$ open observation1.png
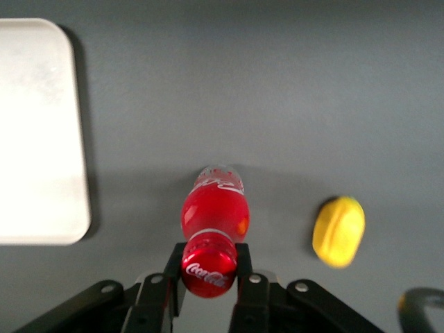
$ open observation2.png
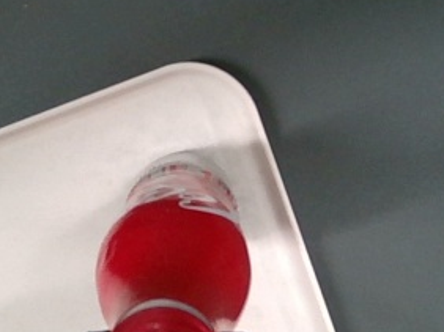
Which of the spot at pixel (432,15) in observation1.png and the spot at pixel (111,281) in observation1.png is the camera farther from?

The spot at pixel (432,15) in observation1.png

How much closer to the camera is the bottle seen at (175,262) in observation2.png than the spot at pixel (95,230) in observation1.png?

6.7 in

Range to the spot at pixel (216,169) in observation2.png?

Roughly 11.8 in

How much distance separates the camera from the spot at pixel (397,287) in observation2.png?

Roughly 12.4 in

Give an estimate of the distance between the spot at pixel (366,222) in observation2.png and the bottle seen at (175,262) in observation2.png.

Roughly 6.3 in

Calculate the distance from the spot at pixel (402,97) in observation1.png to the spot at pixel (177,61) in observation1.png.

Roughly 10.2 in

